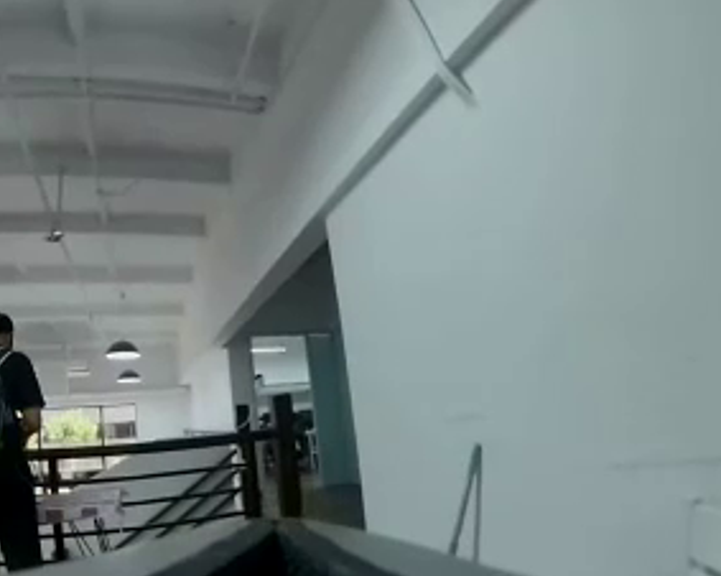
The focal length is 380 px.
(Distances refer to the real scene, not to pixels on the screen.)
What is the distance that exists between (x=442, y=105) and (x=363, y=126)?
1.419 ft

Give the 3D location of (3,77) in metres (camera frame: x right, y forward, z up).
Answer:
(-1.996, 1.538, 1.326)

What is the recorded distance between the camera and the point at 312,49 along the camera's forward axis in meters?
2.102

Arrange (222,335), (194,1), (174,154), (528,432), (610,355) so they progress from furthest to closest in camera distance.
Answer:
1. (222,335)
2. (174,154)
3. (194,1)
4. (528,432)
5. (610,355)

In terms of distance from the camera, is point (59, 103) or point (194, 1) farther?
point (59, 103)

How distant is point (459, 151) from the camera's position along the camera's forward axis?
1.255m

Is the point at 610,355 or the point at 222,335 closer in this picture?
the point at 610,355

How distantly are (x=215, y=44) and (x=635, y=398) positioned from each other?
9.635ft

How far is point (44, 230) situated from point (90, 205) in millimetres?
692

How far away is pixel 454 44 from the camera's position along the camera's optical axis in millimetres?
1181

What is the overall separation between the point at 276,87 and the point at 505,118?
2015mm

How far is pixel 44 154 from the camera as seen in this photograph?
2.727 metres

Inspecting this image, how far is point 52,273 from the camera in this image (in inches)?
168.69

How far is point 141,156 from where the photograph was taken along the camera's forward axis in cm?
326.1

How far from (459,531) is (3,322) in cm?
207.7

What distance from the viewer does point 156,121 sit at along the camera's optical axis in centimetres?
291.5

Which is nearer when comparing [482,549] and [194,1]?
[482,549]

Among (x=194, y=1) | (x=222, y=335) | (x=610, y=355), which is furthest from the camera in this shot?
(x=222, y=335)

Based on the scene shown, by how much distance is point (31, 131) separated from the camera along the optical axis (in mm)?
2480

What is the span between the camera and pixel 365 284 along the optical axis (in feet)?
5.598

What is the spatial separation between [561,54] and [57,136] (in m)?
3.684

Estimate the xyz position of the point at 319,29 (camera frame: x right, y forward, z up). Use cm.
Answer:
(-17.9, 201.5, 148.3)

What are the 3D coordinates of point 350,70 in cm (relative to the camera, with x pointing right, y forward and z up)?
(-1.9, 174.1, 103.5)
